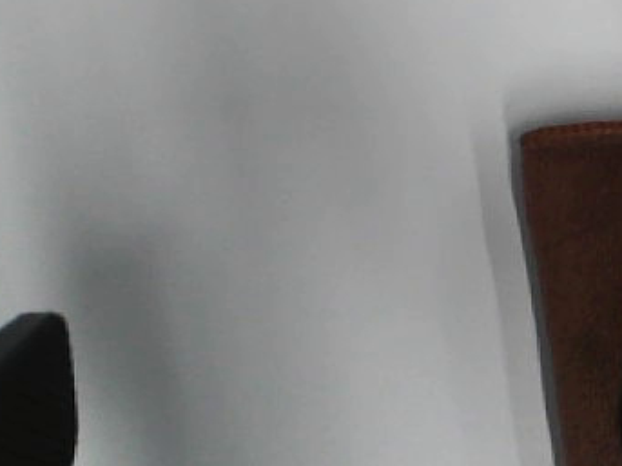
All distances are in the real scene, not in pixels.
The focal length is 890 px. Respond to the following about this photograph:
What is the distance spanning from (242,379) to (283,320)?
0.065ft

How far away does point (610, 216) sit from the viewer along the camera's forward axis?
255 mm

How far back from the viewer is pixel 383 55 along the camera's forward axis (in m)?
0.26

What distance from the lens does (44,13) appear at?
0.25 meters

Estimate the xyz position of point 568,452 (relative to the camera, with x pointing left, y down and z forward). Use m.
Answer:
(-0.073, 0.062, 0.260)

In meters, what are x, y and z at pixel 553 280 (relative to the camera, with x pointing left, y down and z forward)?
(-0.070, 0.013, 0.258)

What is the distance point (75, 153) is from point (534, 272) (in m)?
0.14

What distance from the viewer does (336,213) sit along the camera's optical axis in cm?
26.0

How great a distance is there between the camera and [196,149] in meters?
0.26

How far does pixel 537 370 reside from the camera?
0.27 m

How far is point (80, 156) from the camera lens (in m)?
0.25

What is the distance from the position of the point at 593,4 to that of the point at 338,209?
104mm

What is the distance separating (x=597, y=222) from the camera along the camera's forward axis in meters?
0.26

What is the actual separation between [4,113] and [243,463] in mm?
116

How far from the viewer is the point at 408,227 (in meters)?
0.26

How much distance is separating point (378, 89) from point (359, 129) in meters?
0.01

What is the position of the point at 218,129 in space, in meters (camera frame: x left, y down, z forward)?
(0.027, -0.030, 0.256)

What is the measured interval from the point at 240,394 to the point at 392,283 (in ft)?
0.17
